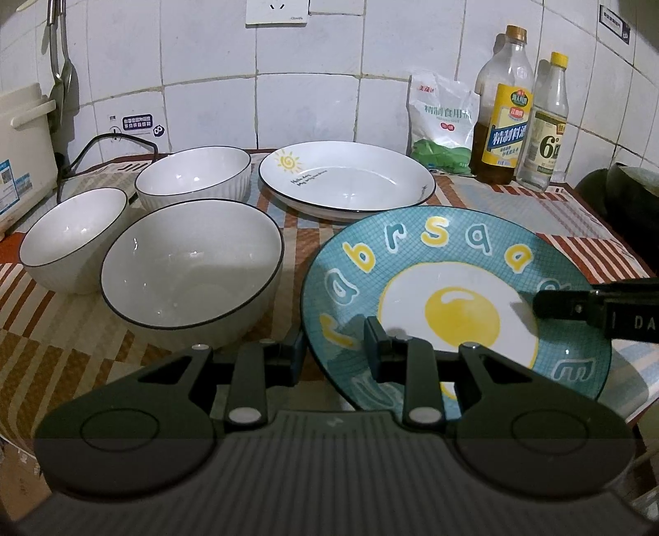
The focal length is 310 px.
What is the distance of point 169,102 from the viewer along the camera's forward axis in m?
0.388

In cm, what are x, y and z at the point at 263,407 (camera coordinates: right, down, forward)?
(-1.6, 3.6, 6.4)

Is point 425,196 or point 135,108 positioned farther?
point 135,108

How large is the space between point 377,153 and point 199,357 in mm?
377

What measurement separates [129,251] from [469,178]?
447 mm

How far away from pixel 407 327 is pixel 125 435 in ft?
0.518

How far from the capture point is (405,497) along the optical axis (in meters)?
0.038

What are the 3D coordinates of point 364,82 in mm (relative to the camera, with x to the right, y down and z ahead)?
(47, -252, 398)

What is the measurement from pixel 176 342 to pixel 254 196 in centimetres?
23.6

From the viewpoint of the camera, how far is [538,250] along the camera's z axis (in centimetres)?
19.8

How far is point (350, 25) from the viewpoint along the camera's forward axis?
1.122ft

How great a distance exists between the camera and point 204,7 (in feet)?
0.992

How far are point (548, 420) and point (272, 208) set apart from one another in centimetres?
30.7

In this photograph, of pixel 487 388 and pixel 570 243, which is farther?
pixel 570 243

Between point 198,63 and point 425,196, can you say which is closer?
point 425,196

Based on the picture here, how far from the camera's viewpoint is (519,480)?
0.036m

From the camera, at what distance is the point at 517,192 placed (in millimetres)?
422

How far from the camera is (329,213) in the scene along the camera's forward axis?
277 mm

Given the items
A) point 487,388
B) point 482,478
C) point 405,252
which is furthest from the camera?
point 405,252

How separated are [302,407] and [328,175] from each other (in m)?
0.299

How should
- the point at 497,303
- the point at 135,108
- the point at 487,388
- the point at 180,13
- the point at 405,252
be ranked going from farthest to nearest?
the point at 135,108 → the point at 180,13 → the point at 405,252 → the point at 497,303 → the point at 487,388

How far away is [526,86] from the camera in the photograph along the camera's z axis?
33.9cm

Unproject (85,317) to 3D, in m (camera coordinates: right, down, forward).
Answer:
(-0.200, 0.051, 0.186)
